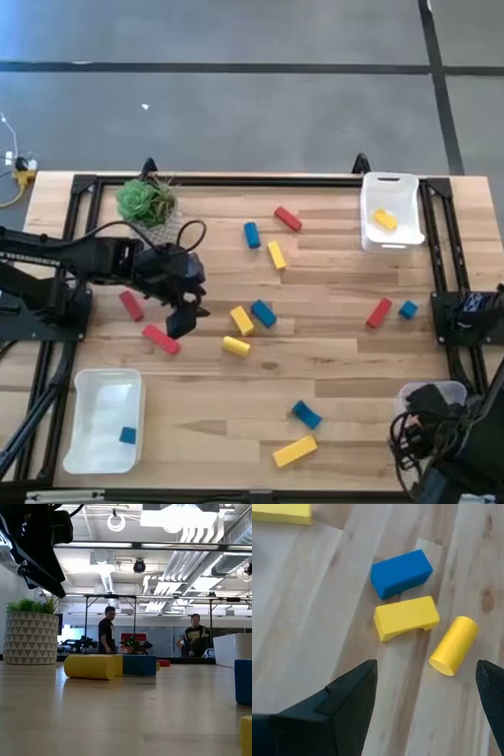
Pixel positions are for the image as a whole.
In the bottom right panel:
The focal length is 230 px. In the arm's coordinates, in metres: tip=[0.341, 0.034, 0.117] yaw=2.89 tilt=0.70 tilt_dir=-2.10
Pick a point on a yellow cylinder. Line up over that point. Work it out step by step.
Yellow cylinder: at (454, 646)
Going straight down, the gripper lands at: (392, 690)
Error right in the image ≈ 0.058 m
Error up in the image ≈ 0.043 m
Image right, in the arm's axes = (cos(yaw), sin(yaw)) = (cos(2.89), sin(2.89)) = (-0.969, 0.249)
Image up, in the arm's axes = (-sin(yaw), cos(yaw)) = (-0.249, -0.969)
Move = error right × image right + error up × image up = 0.058 × (-0.969, 0.249) + 0.043 × (-0.249, -0.969) = (-0.067, -0.027) m
Target = tip + move = (0.341, 0.034) + (-0.067, -0.027) = (0.274, 0.007) m
Length of the move = √((-0.067)² + (-0.027)²) = 0.072 m
Lined up before the move (within 0.02 m)? 0.072 ≥ 0.02, so no
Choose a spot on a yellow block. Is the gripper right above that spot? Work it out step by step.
Yellow block: at (406, 616)
Going straight down, the gripper lands at: (392, 690)
Error right in the image ≈ 0.008 m
Error up in the image ≈ 0.068 m
Image right, in the arm's axes = (cos(yaw), sin(yaw)) = (cos(2.89), sin(2.89)) = (-0.969, 0.249)
Image up, in the arm's axes = (-sin(yaw), cos(yaw)) = (-0.249, -0.969)
Move = error right × image right + error up × image up = 0.008 × (-0.969, 0.249) + 0.068 × (-0.249, -0.969) = (-0.025, -0.064) m
Target = tip + move = (0.341, 0.034) + (-0.025, -0.064) = (0.316, -0.030) m
Length of the move = √((-0.025)² + (-0.064)²) = 0.069 m
Lined up (within 0.02 m)? 0.069 ≥ 0.02, so no
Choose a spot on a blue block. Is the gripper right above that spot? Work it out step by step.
Blue block: at (400, 573)
Going straight down, the gripper lands at: (392, 690)
Error right in the image ≈ 0.001 m
Error up in the image ≈ 0.116 m
Image right, in the arm's axes = (cos(yaw), sin(yaw)) = (cos(2.89), sin(2.89)) = (-0.969, 0.249)
Image up, in the arm's axes = (-sin(yaw), cos(yaw)) = (-0.249, -0.969)
Move = error right × image right + error up × image up = 0.001 × (-0.969, 0.249) + 0.116 × (-0.249, -0.969) = (-0.030, -0.112) m
Target = tip + move = (0.341, 0.034) + (-0.030, -0.112) = (0.311, -0.078) m
Length of the move = √((-0.030)² + (-0.112)²) = 0.116 m
Lined up (within 0.02 m)? 0.116 ≥ 0.02, so no
